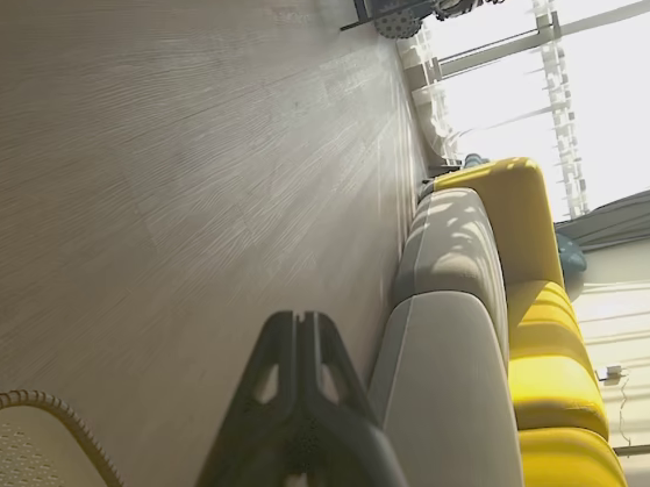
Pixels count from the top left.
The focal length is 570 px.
What's the distance between the spot at (609, 337) and the spot at (390, 155)?
A) 2.79 metres B) 1.39 metres
B
What's the distance between the spot at (330, 33) and the spot at (206, 274)?
A) 0.93 metres B) 1.40 metres
B
What's the distance between the spot at (157, 117) and the spot at (491, 471)?
A) 0.51 metres B) 0.90 metres
B
From where the camera is, is the spot at (330, 33) the more distant one compared to the spot at (491, 471)?
A) Yes B) No
A
Need depth of the spot at (609, 337) from the camera.
A) 6.94 metres B) 2.74 metres C) 4.36 metres D) 1.72 metres
B
